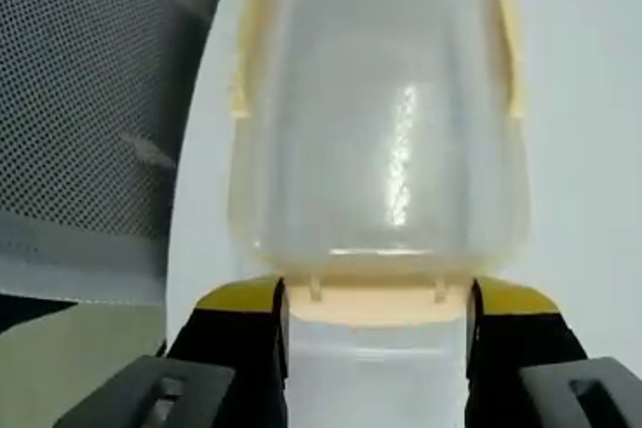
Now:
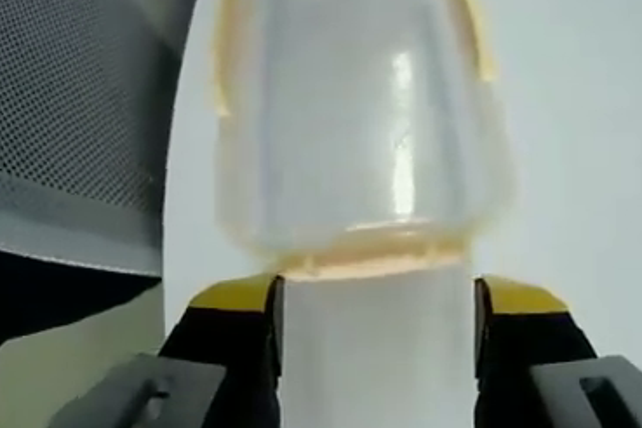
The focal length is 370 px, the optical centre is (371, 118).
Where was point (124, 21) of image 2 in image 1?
[141, 8]
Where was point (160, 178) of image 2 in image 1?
[168, 179]
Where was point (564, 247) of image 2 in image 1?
hidden
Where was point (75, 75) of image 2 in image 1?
[85, 67]
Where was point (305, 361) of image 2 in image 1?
[305, 384]
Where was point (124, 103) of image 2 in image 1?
[135, 98]
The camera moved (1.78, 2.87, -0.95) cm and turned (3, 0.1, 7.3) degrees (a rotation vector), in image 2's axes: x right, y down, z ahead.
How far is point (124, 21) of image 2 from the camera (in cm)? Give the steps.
Match in image 1: (141, 8)
Lens distortion: too large to triangulate
Depth by eye ≈ 23.0 cm
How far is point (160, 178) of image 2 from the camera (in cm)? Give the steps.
Match in image 1: (168, 179)
Lens distortion: too large to triangulate
Depth by eye ≈ 23.0 cm
